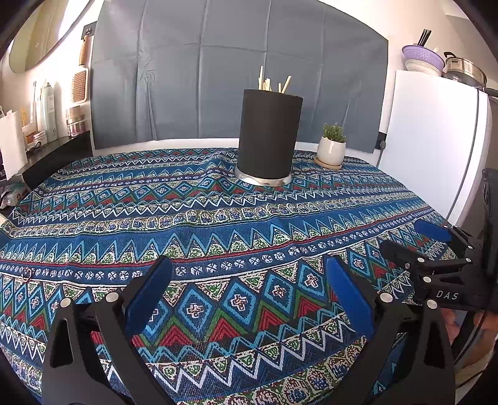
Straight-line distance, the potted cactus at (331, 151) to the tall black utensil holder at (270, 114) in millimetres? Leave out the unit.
253
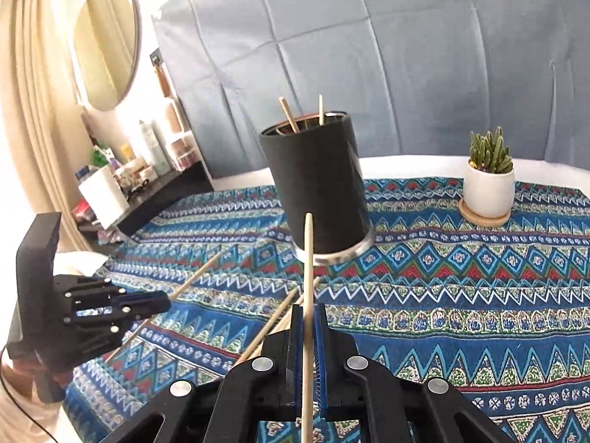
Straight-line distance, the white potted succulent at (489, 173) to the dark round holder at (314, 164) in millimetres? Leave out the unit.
219
